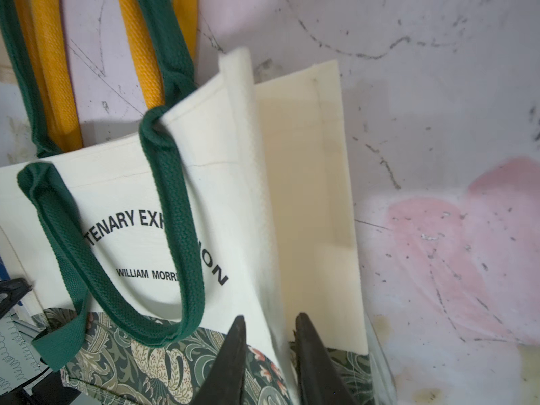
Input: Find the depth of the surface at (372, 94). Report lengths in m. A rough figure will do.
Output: 0.12 metres
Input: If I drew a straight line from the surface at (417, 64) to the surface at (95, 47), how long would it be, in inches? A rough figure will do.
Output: 9 inches
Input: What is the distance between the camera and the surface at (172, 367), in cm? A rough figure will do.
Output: 21 centimetres
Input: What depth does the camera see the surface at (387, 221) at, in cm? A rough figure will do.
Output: 13 centimetres
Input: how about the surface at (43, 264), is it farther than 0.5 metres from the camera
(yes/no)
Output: no
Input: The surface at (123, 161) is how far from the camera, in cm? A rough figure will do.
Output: 16 centimetres
